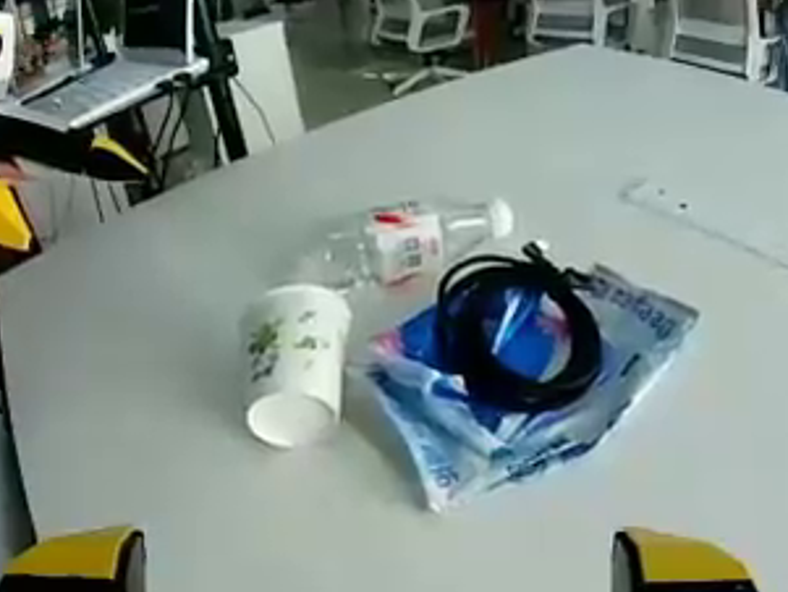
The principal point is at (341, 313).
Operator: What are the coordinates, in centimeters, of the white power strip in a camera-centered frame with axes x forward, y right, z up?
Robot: 43.9, 33.1, 5.7
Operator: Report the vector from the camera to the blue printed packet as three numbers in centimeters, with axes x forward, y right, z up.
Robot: 28.0, 5.3, -8.5
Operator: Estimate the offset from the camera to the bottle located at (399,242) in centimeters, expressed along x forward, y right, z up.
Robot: 41.3, 2.3, 3.4
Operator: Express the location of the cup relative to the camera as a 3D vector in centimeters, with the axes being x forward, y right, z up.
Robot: 31.7, -4.3, -2.6
